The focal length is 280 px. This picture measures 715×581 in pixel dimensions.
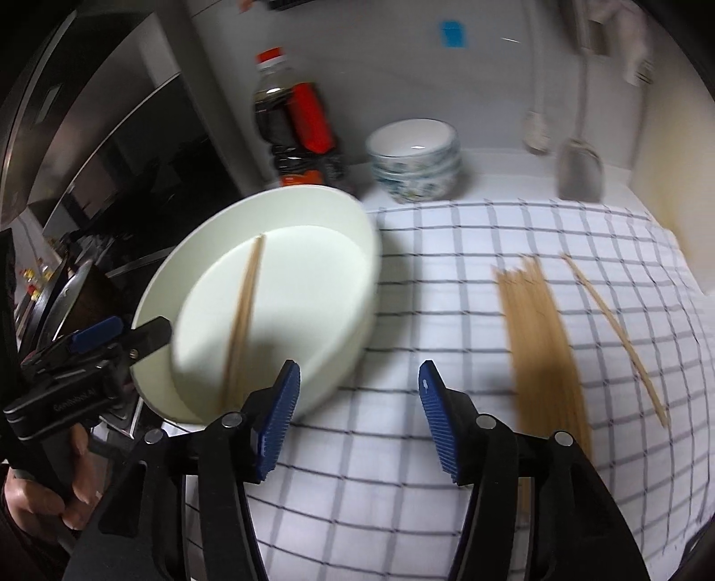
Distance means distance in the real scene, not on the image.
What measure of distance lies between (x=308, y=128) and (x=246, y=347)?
259mm

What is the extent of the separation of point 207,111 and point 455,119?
363 millimetres

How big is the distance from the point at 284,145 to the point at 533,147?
0.371 metres

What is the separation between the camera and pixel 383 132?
325mm

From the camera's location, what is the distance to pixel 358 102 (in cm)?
32.2

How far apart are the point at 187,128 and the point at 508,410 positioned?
505 millimetres

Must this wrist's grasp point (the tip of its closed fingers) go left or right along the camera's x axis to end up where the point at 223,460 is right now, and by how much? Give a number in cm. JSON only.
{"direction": "left", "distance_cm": 3.5}

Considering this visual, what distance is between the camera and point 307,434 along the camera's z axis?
213 millimetres

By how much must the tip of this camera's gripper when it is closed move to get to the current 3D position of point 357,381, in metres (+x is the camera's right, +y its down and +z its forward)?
(-0.003, 0.030, 0.104)

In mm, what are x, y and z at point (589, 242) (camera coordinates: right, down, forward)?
(291, -78, 250)

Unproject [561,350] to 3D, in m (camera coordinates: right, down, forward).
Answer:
(0.183, 0.041, 0.197)

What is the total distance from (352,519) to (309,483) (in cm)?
4.6

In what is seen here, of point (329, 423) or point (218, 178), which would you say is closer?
point (329, 423)

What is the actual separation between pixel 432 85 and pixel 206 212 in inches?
16.31

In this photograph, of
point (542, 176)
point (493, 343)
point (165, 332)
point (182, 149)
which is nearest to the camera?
point (165, 332)

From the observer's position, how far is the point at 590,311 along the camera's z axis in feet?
0.688

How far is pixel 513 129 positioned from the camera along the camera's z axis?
1.027ft

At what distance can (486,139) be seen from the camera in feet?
1.117

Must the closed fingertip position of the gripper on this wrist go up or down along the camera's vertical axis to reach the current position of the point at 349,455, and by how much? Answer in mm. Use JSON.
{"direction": "down", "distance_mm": 82}

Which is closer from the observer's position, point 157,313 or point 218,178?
point 157,313

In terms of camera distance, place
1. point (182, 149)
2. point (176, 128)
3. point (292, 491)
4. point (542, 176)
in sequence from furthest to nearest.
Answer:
point (542, 176)
point (182, 149)
point (176, 128)
point (292, 491)

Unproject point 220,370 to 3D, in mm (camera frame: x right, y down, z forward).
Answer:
(-138, 65, 243)

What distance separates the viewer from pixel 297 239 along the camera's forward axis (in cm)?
33.2

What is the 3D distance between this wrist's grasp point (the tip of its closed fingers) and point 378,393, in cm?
10.1

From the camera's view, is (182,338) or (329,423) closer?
(329,423)

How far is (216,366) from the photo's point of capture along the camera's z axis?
0.810 ft

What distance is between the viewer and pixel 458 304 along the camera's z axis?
0.254 meters
